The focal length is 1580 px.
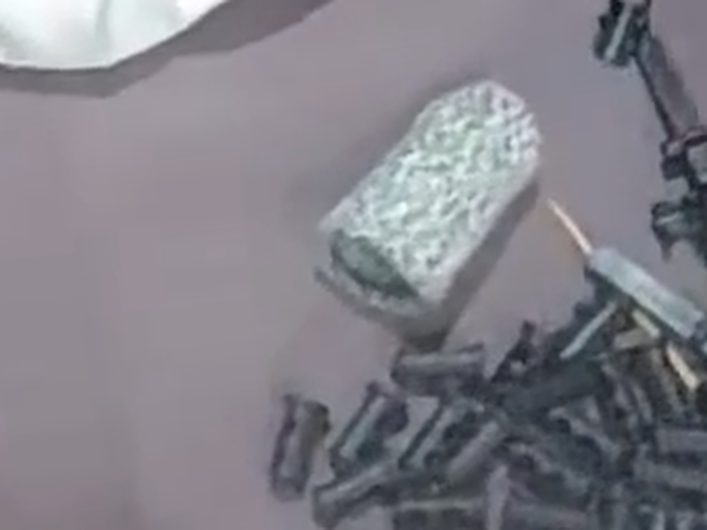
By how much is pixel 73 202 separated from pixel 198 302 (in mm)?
32

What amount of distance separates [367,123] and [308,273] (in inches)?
1.37

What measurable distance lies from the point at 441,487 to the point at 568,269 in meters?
0.049

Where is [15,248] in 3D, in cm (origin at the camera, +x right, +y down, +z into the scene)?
(-6.3, -0.3, 30.5)

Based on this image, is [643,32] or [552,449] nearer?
[552,449]

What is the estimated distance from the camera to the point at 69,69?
1.031ft

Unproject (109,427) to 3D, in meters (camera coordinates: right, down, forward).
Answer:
(-0.044, 0.029, 0.286)

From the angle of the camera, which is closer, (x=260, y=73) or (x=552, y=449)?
(x=552, y=449)

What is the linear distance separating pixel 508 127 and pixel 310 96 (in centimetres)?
4.3

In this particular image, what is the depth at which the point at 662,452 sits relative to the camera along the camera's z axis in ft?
0.917

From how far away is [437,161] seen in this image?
0.292 meters

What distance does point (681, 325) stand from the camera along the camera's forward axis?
0.948 feet

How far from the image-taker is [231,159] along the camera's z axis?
311 millimetres

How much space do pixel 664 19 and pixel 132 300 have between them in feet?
0.391

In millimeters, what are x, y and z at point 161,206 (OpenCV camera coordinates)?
(-36, -11, 308)

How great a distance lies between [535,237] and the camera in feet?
0.980

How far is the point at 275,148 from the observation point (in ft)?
1.021

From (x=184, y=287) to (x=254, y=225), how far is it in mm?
18

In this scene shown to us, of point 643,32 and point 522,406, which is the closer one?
point 522,406

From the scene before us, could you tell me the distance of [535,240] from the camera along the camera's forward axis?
29.8 cm

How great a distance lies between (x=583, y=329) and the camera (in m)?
0.290
